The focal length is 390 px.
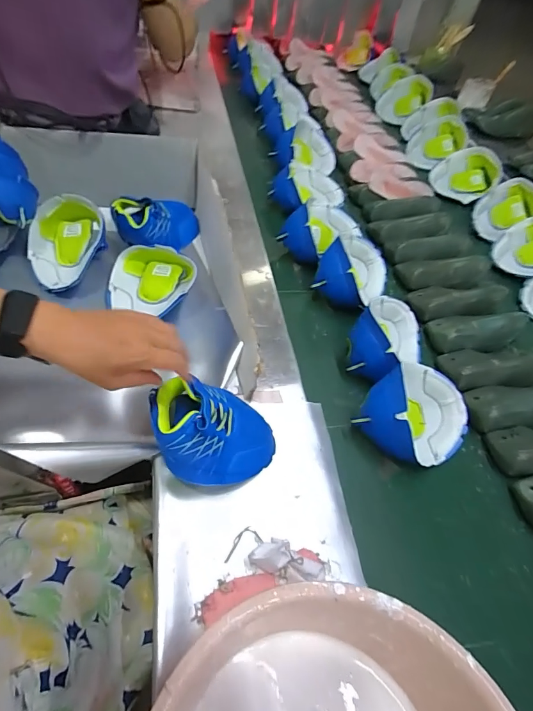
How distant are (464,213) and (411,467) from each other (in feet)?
2.75

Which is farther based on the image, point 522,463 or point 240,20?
point 240,20

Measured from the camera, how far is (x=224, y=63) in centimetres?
172.8

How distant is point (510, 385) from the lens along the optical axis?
73.1 cm

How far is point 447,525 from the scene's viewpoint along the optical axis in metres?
0.55

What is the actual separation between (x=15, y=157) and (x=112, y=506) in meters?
0.58

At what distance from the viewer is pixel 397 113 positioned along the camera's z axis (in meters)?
1.52

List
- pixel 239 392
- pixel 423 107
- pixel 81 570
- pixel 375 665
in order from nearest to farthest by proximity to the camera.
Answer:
pixel 375 665
pixel 81 570
pixel 239 392
pixel 423 107

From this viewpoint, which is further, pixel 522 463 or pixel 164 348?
pixel 522 463

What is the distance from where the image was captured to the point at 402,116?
1508mm

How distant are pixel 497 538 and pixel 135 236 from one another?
780 millimetres

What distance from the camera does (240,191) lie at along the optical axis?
1.02m

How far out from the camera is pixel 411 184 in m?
1.09

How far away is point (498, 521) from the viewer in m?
0.58

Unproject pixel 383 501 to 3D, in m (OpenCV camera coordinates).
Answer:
(0.165, 0.216, 0.560)

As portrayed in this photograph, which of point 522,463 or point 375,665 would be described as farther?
point 522,463

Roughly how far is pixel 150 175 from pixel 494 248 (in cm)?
81.5

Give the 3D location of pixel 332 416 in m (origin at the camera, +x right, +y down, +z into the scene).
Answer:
(0.103, 0.104, 0.640)

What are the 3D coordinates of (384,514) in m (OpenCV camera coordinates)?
(0.163, 0.229, 0.548)

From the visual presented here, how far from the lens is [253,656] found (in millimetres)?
365

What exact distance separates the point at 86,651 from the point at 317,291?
2.254 feet

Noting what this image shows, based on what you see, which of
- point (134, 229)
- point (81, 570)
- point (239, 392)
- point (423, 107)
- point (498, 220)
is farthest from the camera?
point (423, 107)

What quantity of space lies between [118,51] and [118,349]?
2.322 ft
